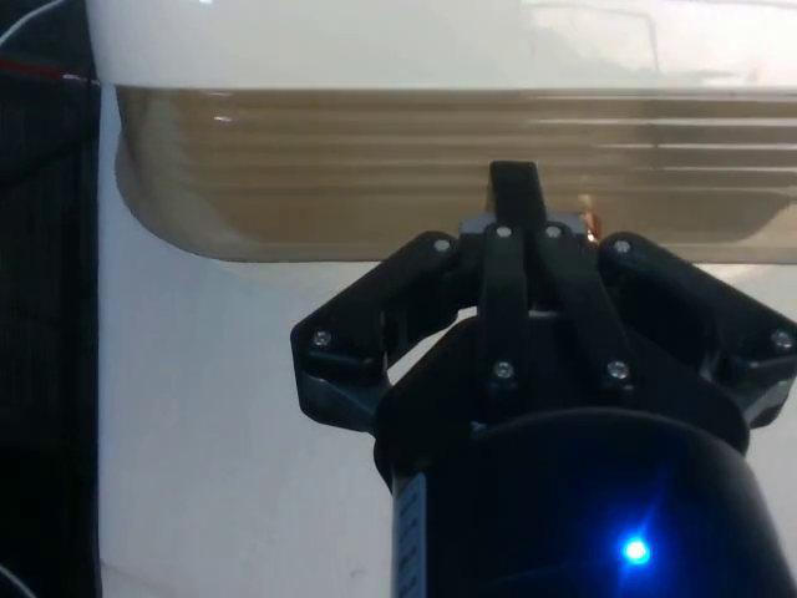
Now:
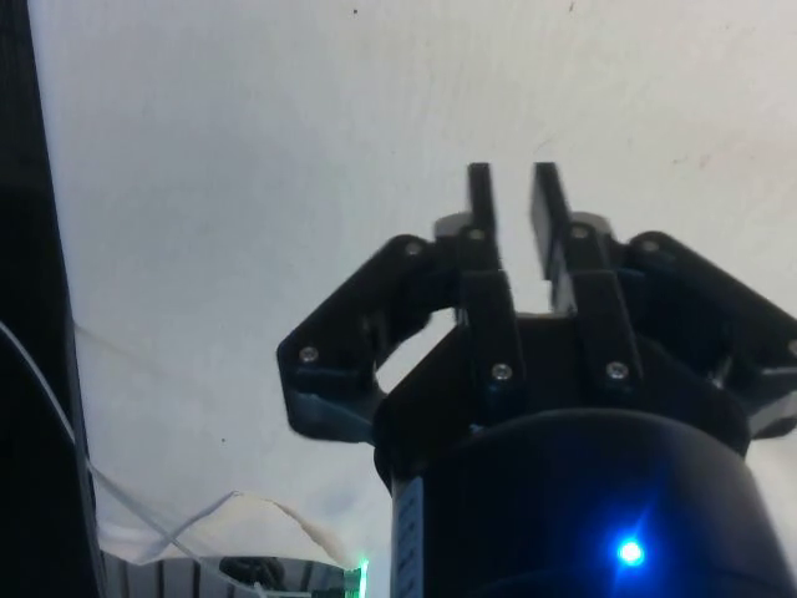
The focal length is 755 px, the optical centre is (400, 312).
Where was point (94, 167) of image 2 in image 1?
[135, 469]
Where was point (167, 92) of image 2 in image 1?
[199, 414]
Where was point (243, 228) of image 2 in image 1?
[250, 513]
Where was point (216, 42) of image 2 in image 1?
[239, 380]
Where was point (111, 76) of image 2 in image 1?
[158, 404]
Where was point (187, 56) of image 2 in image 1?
[217, 390]
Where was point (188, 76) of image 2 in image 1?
[217, 403]
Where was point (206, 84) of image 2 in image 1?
[230, 408]
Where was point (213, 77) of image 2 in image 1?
[236, 403]
